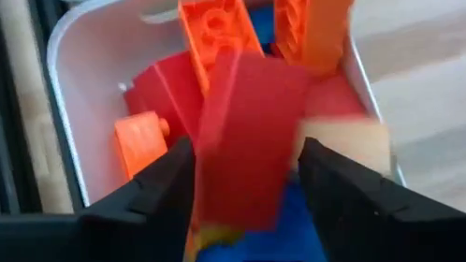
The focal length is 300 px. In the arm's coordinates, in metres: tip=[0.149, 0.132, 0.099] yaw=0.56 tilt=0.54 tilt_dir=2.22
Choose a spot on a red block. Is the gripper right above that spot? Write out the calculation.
Red block: at (254, 107)
Going straight down, the gripper lands at: (245, 154)
Error right in the picture ≈ 0.003 m
Error up in the picture ≈ 0.016 m
Picture right, in the arm's axes = (cos(yaw), sin(yaw)) = (cos(0.56), sin(0.56)) = (0.847, 0.531)
Picture up, in the arm's axes = (-sin(yaw), cos(yaw)) = (-0.531, 0.847)
Move = error right × picture right + error up × picture up = 0.003 × (0.847, 0.531) + 0.016 × (-0.531, 0.847) = (-0.006, 0.015) m
Target = tip + move = (0.149, 0.132) + (-0.006, 0.015) = (0.143, 0.147) m
Length of the move = √((-0.006)² + 0.015²) = 0.016 m
Lined up (within 0.02 m)? 0.016 < 0.02, so yes
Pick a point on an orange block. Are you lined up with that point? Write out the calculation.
Orange block: at (218, 28)
Going straight down, the gripper lands at: (245, 154)
Error right in the picture ≈ -0.011 m
Error up in the picture ≈ 0.063 m
Picture right, in the arm's axes = (cos(yaw), sin(yaw)) = (cos(0.56), sin(0.56)) = (0.847, 0.531)
Picture up, in the arm's axes = (-sin(yaw), cos(yaw)) = (-0.531, 0.847)
Move = error right × picture right + error up × picture up = -0.011 × (0.847, 0.531) + 0.063 × (-0.531, 0.847) = (-0.043, 0.048) m
Target = tip + move = (0.149, 0.132) + (-0.043, 0.048) = (0.106, 0.180) m
Length of the move = √((-0.043)² + 0.048²) = 0.064 m
Lined up (within 0.02 m)? 0.064 ≥ 0.02, so no
